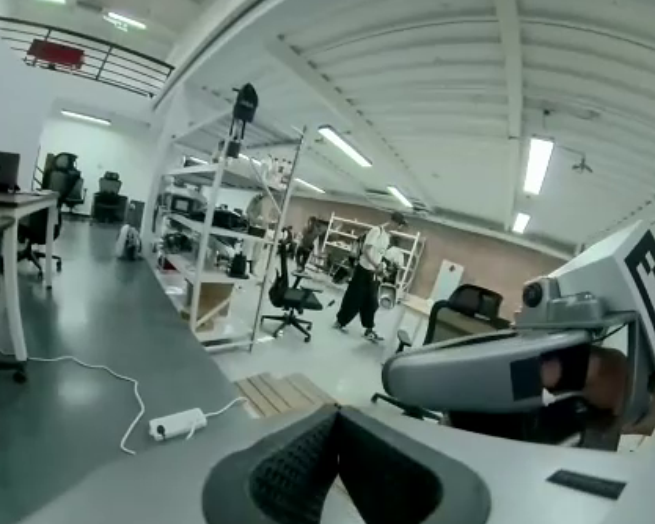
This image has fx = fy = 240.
the spot at pixel (x=171, y=207) distance from viewpoint:
2.0 metres
depth at the spot at pixel (x=164, y=330):
1.4 metres
the spot at pixel (x=442, y=160)/the spot at pixel (x=171, y=372) closer to camera:
The spot at pixel (x=171, y=372)
true distance the spot at pixel (x=442, y=160) to the spot at pixel (x=171, y=372):
4.1 metres
estimated depth of the spot at pixel (x=250, y=269):
1.9 metres
